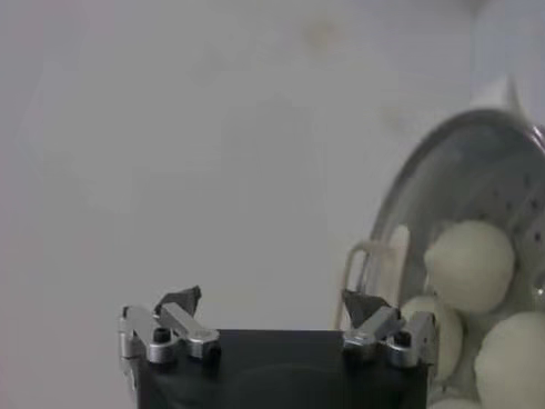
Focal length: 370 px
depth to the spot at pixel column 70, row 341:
55.0 centimeters
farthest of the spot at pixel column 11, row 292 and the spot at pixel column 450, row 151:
the spot at pixel column 11, row 292
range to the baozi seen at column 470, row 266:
28.6 centimeters
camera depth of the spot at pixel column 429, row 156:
34.0 centimeters
